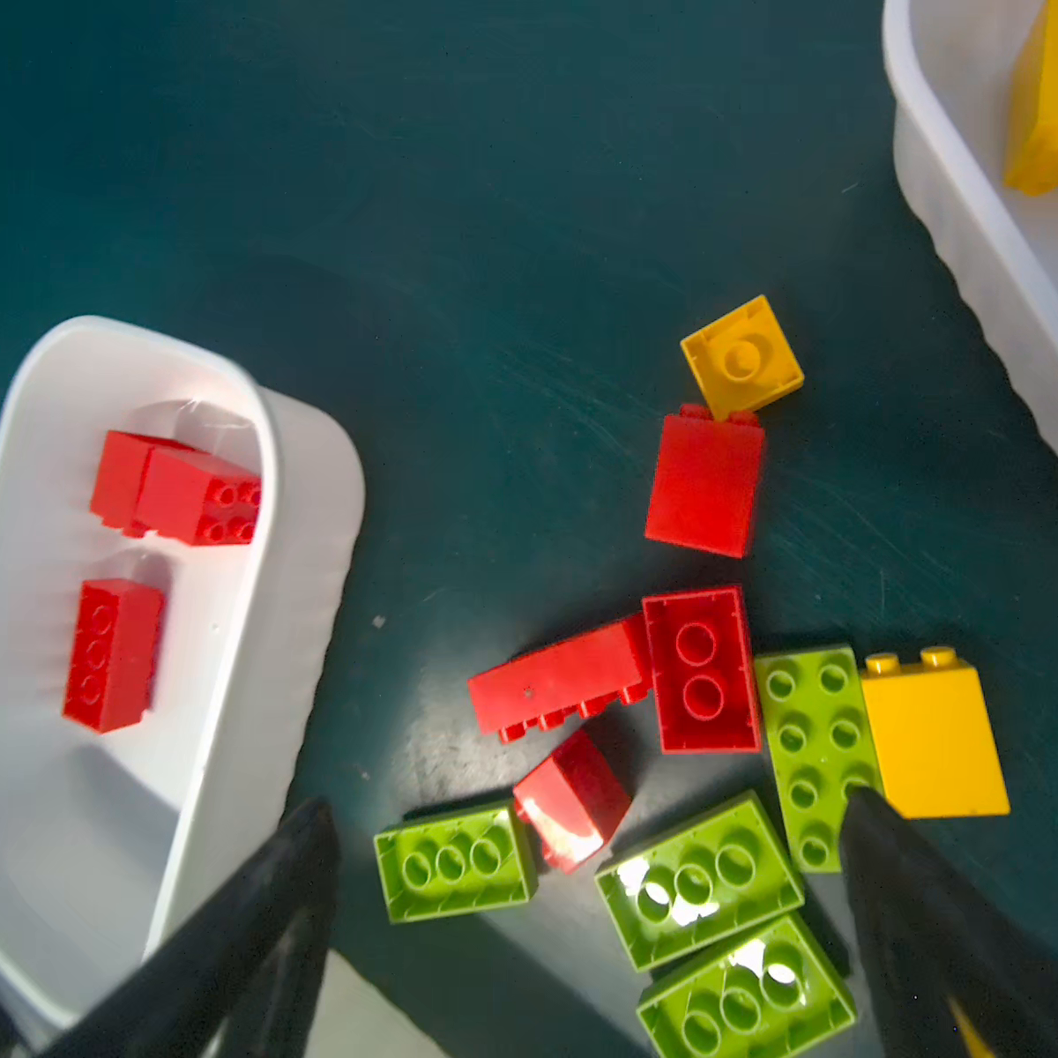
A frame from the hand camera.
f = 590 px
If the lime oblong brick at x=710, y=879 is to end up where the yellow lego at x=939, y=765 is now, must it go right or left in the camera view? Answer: Right.
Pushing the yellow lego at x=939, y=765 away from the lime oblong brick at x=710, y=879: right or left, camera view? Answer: Right.
